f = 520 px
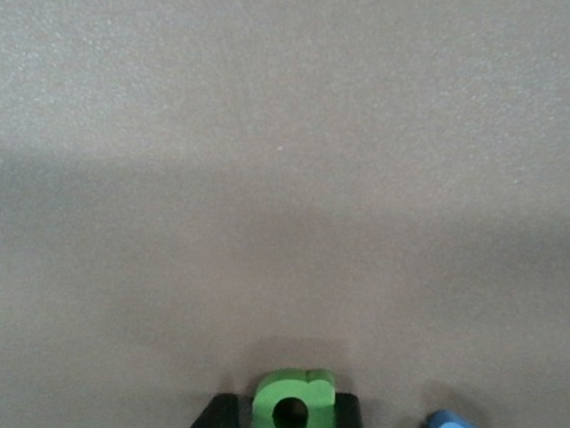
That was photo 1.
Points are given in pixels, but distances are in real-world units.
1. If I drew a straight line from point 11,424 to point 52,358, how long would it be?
25 mm.
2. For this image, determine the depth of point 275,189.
145 mm.
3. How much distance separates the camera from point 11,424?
153 mm.
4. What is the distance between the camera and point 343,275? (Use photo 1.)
147 mm.
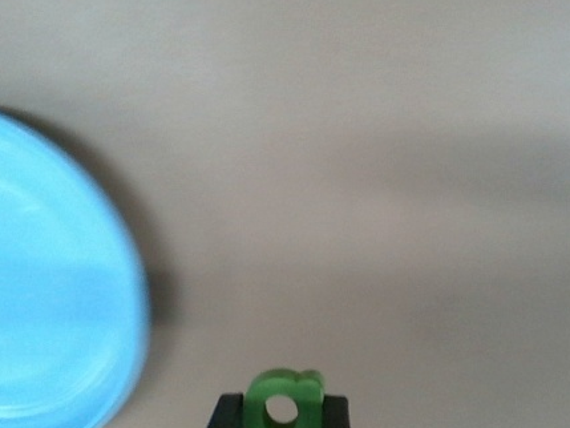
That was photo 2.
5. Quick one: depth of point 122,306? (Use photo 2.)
278 mm.
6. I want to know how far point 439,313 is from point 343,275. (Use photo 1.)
31 mm.
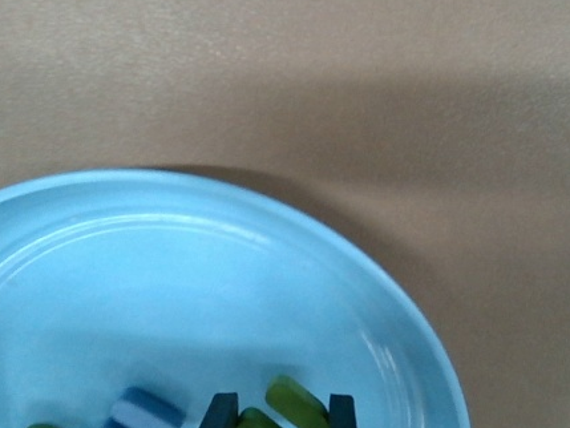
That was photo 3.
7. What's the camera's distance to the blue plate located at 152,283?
169 mm.
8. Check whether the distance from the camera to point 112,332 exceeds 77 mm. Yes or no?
Yes.
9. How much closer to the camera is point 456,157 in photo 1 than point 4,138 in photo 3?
22 mm.
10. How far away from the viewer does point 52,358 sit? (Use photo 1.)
150 mm.
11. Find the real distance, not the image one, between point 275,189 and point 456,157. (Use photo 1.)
51 mm.
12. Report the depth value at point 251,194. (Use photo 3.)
135 mm.
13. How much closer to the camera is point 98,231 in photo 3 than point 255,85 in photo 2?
97 mm.
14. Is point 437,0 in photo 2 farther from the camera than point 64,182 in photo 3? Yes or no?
Yes.
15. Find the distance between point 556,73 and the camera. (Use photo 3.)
151 mm.
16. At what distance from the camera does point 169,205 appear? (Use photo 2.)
274 mm.
